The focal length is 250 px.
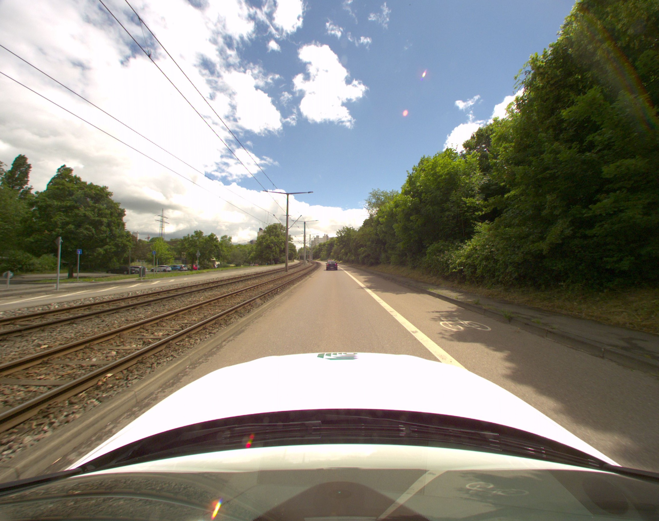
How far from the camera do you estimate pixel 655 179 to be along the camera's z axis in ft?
18.5

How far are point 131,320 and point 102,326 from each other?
671mm

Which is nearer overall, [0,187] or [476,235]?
[476,235]

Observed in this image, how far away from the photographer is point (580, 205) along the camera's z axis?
6.54 m

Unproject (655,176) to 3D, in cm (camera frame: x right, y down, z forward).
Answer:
(673, -171, 518)

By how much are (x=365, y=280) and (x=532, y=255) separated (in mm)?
11759

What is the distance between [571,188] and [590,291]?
8.82ft

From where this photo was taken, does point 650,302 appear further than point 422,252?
No

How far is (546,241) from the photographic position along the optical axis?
6351mm

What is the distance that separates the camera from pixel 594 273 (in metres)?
6.17

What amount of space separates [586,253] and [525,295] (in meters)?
2.19

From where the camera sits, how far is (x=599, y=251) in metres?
5.86

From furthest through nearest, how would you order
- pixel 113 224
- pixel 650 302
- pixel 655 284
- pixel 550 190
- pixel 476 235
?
pixel 113 224 → pixel 476 235 → pixel 550 190 → pixel 655 284 → pixel 650 302

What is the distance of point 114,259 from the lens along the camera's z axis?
103 ft

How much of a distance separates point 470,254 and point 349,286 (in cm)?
674

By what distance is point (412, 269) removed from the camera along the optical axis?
20.9 m

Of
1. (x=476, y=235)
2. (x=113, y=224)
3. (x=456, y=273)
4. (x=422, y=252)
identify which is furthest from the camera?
(x=113, y=224)

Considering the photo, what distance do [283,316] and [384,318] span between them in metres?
2.73

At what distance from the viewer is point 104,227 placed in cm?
2783

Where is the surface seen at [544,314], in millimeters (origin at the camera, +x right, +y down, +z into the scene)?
(5045, 1304, 5903)

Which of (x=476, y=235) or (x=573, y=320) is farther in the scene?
(x=476, y=235)

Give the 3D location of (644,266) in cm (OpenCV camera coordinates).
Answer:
(693, 16, 550)

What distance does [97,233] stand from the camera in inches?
1042
